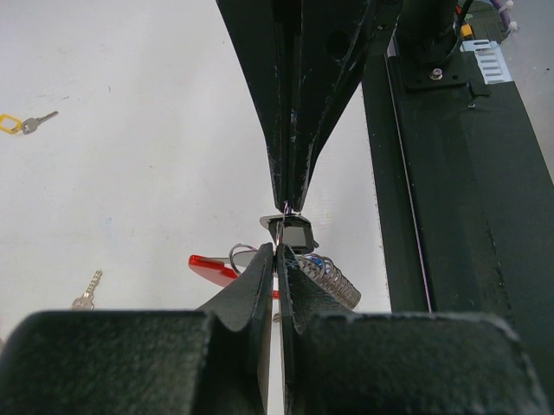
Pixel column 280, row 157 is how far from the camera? 14 cm.
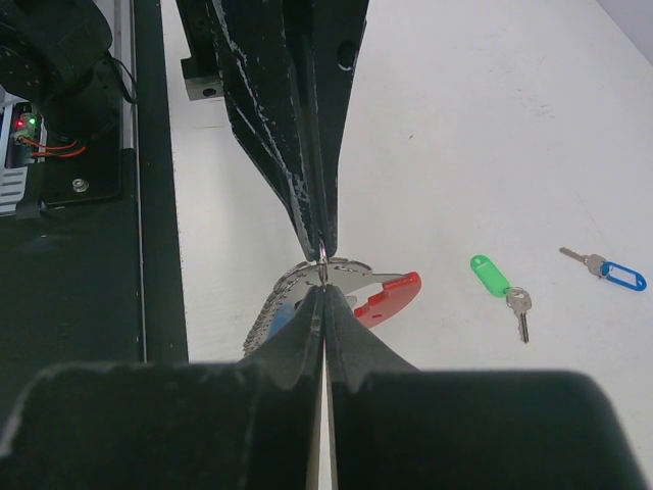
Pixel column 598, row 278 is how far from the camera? 41 cm.
